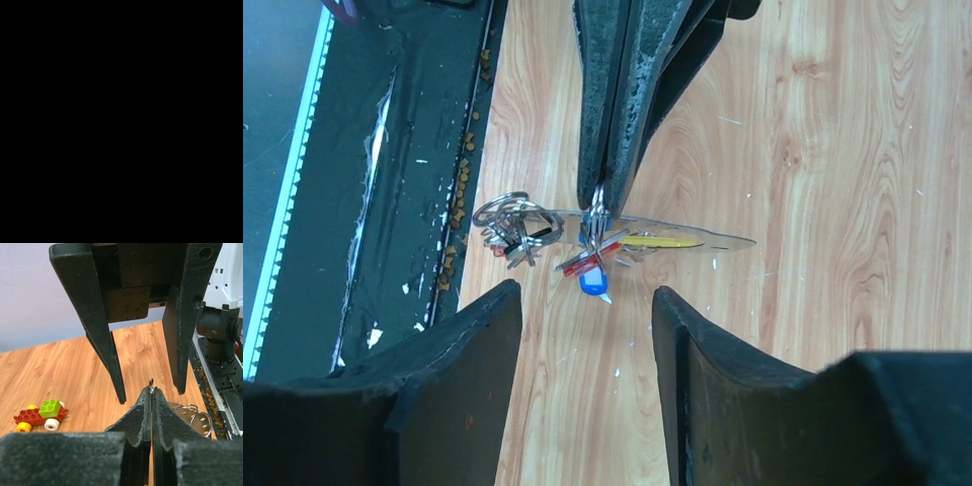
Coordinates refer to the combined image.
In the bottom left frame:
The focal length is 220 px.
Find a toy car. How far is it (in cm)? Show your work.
Location: (40, 414)
Endpoints: (15, 421), (67, 412)
Size in the image = √((67 - 15)² + (421 - 412)²) = 53 px
Physical size ≈ 11.0 cm
Depth = focal length × physical size / size in the image = 220 × 11.0 / 53 = 45.7 cm
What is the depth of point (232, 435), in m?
0.383
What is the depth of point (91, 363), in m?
0.625
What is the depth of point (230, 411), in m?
0.424
